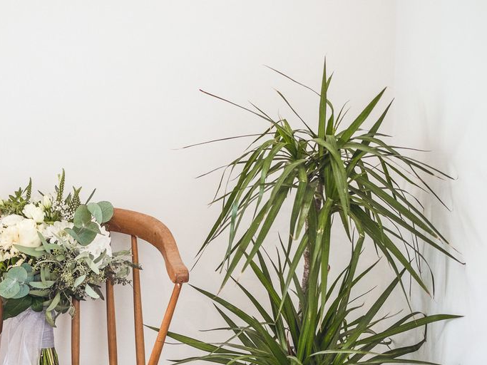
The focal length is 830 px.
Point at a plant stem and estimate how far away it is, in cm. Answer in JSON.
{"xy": [308, 247], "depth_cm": 157.4}
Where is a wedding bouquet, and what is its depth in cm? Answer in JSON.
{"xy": [44, 260], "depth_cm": 156.9}
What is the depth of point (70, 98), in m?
1.892
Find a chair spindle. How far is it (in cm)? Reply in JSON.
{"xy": [138, 313], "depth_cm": 177.0}
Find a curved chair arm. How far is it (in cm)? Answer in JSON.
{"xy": [153, 237], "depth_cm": 171.1}
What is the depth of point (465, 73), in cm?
150.7
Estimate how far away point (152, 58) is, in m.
1.881
